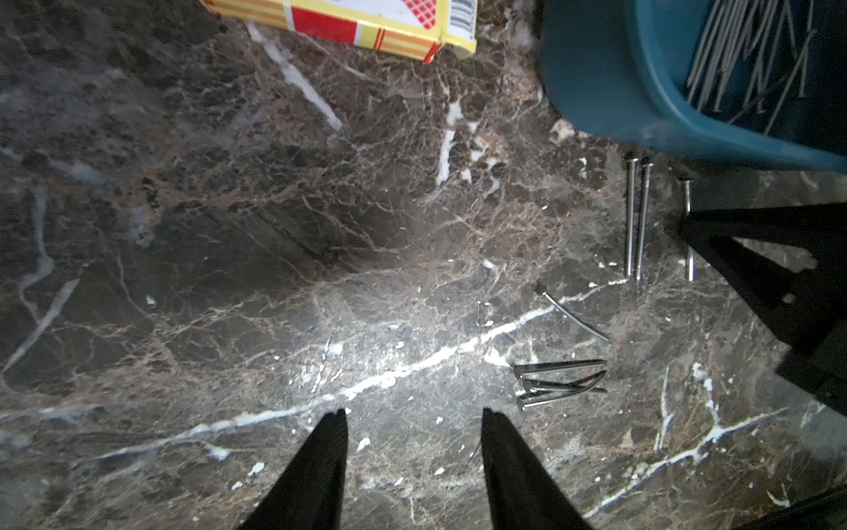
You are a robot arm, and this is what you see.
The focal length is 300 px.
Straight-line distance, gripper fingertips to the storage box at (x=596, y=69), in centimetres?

14.2 cm.

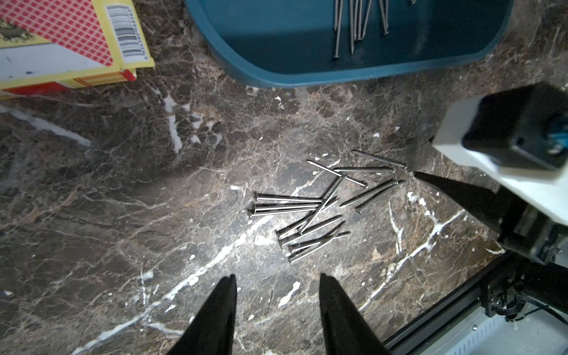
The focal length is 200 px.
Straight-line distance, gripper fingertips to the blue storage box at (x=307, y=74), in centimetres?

10.2 cm.

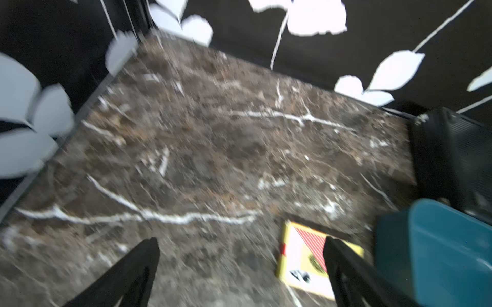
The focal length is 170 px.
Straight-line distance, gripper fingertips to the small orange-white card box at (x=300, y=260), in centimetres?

15.9 cm.

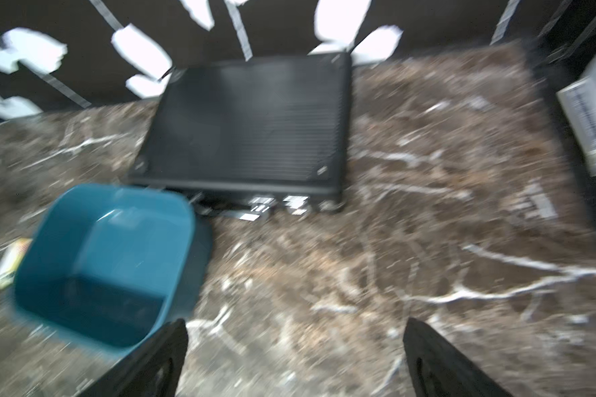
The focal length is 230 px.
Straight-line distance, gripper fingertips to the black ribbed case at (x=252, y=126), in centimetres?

24.4 cm.

